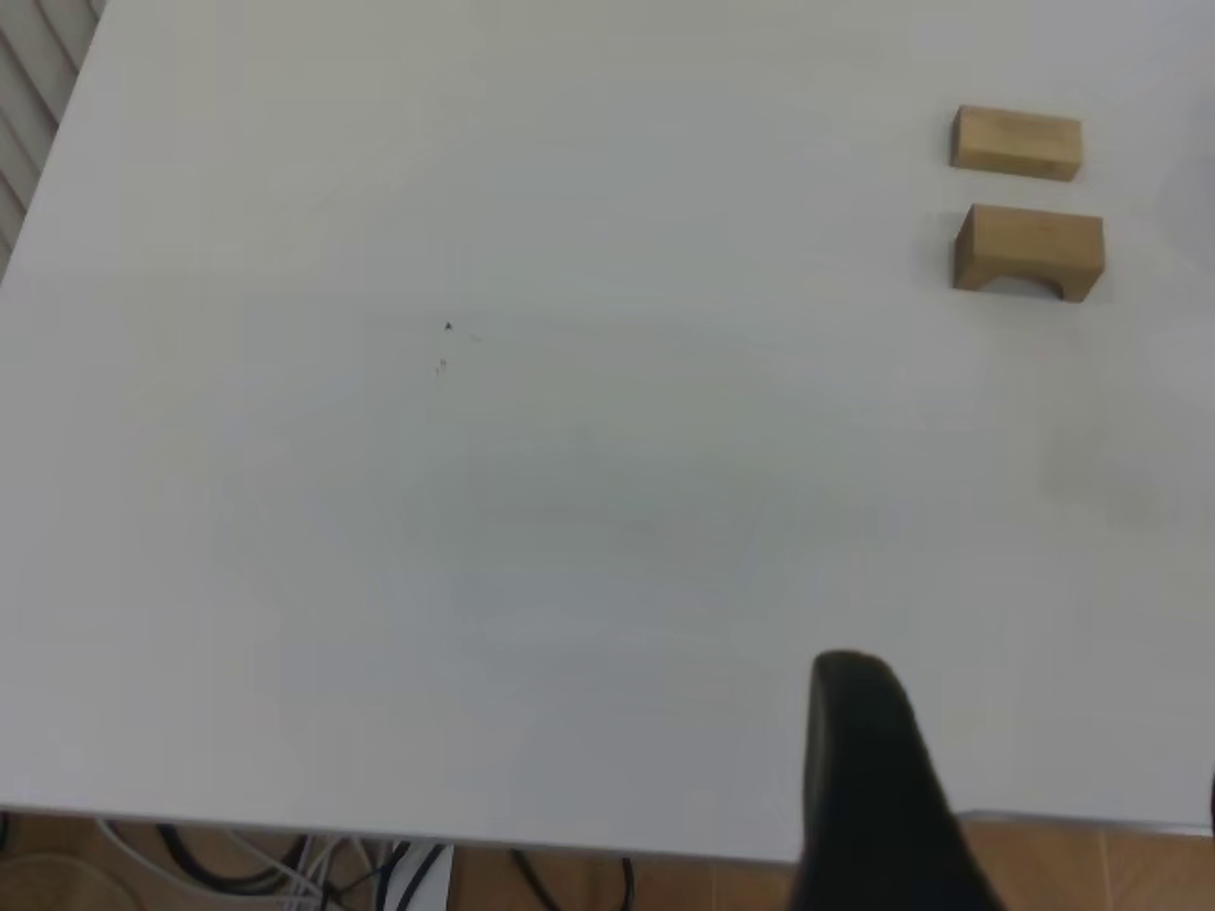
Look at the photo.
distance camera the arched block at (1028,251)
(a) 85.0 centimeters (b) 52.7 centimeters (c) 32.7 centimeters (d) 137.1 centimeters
b
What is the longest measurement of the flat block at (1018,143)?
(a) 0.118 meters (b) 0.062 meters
b
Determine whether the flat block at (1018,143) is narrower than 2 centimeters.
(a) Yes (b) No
b
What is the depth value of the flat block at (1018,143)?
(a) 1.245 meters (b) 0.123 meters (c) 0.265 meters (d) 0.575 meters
d
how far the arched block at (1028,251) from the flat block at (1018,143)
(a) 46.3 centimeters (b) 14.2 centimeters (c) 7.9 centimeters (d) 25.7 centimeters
c
